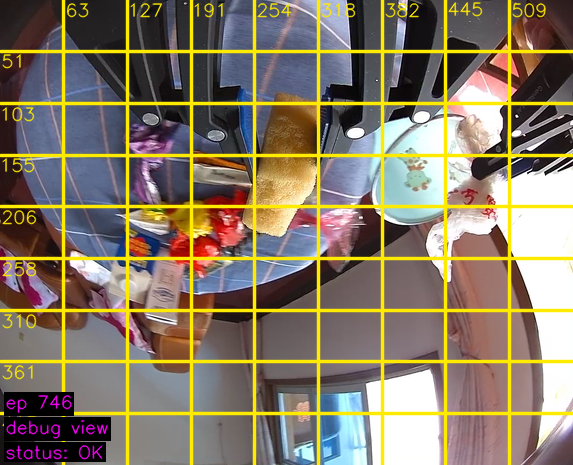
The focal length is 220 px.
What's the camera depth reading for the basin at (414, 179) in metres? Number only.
0.407
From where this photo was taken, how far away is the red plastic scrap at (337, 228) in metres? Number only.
0.273
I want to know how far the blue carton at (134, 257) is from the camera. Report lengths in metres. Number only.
0.302
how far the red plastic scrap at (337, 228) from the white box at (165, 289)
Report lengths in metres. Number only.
0.294
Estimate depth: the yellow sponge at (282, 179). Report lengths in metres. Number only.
0.110
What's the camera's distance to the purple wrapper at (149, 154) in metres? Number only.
0.165
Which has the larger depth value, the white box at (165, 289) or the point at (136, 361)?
point at (136, 361)
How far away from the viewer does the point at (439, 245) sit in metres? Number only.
0.194
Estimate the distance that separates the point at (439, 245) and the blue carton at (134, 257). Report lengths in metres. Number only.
0.431
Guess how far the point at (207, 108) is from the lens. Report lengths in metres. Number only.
0.063
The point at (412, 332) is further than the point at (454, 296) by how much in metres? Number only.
0.238
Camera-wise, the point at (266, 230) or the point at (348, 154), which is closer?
point at (266, 230)
